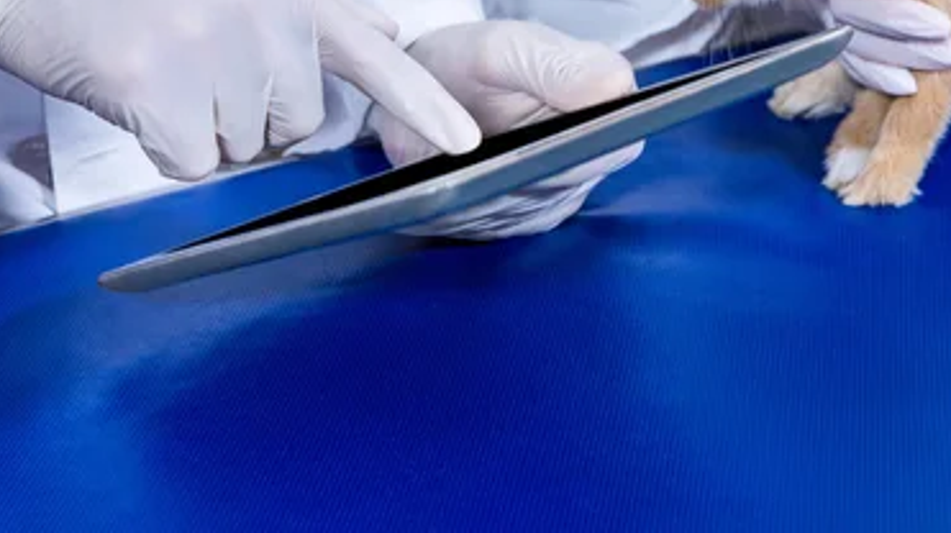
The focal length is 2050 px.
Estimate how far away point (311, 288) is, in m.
0.692
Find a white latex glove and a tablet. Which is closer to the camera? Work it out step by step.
White latex glove: pixel (185, 37), depth ≈ 66.9 cm
Tablet: pixel (475, 167), depth ≈ 58.7 cm
Depths: 58.7 < 66.9
Answer: tablet
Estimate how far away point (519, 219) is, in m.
0.710
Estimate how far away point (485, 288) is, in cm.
68.4
